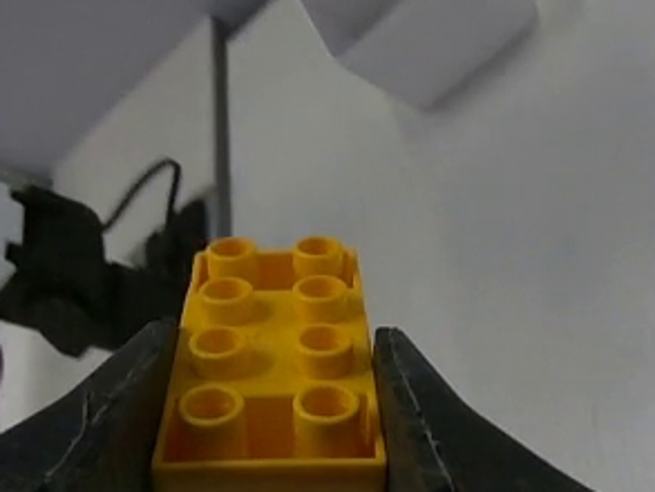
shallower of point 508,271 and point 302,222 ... point 508,271
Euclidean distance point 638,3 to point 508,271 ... 5.8 inches
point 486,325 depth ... 17.2 inches
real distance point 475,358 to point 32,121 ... 24.0 inches
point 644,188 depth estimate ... 15.6 inches
